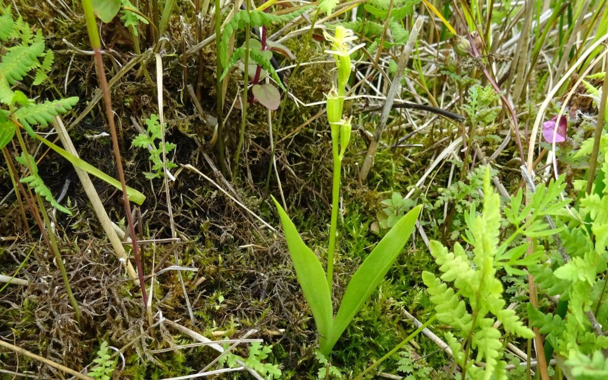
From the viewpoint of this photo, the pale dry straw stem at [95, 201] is 27 cm away.
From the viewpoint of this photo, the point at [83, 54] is 30 cm away.
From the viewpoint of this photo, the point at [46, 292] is 26 cm away.
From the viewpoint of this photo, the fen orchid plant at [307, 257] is 24 cm away.
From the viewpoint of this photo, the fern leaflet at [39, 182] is 22 cm away.
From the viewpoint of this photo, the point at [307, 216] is 34 cm away.
